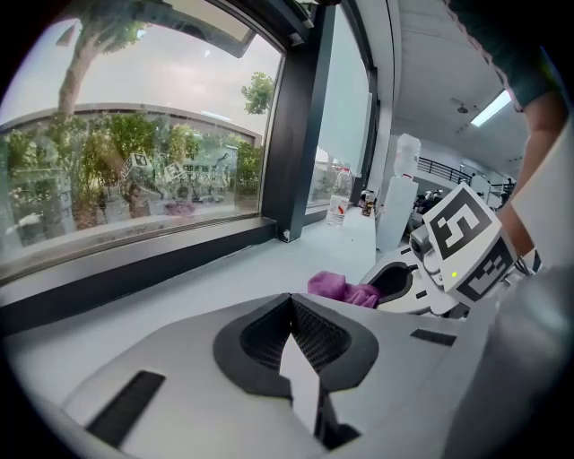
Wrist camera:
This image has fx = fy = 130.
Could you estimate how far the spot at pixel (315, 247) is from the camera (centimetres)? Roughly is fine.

Maybe 39 cm.

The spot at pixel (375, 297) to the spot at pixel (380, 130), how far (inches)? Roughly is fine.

approx 124 in

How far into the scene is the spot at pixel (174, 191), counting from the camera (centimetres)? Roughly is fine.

22 cm or so.

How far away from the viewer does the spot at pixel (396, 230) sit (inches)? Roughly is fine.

Depth: 50 in.

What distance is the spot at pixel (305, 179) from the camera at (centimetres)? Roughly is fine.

Roughly 35 cm from the viewpoint.

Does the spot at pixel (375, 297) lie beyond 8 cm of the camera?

Yes.

